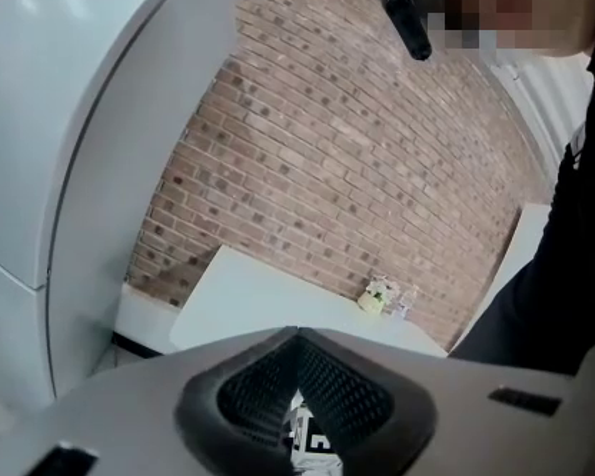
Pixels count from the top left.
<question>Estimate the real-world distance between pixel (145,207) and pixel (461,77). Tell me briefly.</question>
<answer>It's about 1.796 metres.</answer>
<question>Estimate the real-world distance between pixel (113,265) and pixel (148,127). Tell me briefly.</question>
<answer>It's about 0.491 metres.</answer>
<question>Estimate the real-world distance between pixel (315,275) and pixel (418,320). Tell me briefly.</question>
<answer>It's about 0.827 metres.</answer>
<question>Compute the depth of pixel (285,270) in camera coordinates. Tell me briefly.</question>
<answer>Pixel (285,270) sits about 0.972 metres away.</answer>
